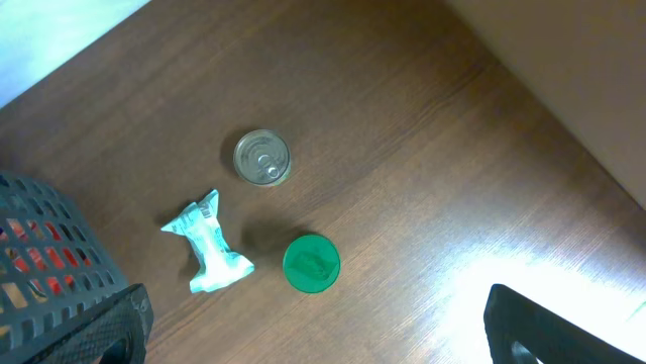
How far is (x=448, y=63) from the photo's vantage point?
494 mm

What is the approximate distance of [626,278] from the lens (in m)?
0.453

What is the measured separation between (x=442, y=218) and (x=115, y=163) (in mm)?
473

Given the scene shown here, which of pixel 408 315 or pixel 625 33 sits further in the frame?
pixel 408 315

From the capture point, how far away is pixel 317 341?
0.437 meters

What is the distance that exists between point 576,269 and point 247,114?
1.691ft

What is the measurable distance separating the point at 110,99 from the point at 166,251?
0.785 ft

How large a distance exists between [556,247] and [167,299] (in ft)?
1.792

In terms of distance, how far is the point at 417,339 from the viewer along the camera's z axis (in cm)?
43.9

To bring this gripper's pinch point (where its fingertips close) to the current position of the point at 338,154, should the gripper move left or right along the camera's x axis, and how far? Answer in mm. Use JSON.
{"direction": "right", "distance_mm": 27}

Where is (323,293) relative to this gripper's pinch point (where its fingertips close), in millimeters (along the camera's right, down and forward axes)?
(5, 119, 351)

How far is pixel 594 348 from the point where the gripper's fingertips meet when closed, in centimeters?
6.2

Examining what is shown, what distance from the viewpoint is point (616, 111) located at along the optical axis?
40.3cm

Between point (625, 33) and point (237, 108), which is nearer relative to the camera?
point (625, 33)

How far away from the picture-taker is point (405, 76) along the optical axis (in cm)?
49.0

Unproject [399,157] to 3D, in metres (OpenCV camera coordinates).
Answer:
(0.114, -0.034, 0.473)

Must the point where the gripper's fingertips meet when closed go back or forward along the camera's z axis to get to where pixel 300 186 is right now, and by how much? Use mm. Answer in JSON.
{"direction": "forward", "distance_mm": 371}

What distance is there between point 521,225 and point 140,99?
58.0cm

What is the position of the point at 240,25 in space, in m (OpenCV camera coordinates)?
(-0.121, -0.237, 0.499)

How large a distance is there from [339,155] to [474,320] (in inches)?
11.51

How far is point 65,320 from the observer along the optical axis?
305 millimetres

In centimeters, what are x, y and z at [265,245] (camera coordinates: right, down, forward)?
(-7.5, 8.9, 45.4)

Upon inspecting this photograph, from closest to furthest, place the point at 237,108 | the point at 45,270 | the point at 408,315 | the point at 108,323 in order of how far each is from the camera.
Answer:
the point at 108,323 < the point at 45,270 < the point at 408,315 < the point at 237,108

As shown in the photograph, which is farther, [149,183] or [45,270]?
[149,183]

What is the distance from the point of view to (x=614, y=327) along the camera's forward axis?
0.444 meters

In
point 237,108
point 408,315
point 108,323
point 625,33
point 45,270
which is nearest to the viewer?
point 108,323

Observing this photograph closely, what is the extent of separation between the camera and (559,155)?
47.7 centimetres
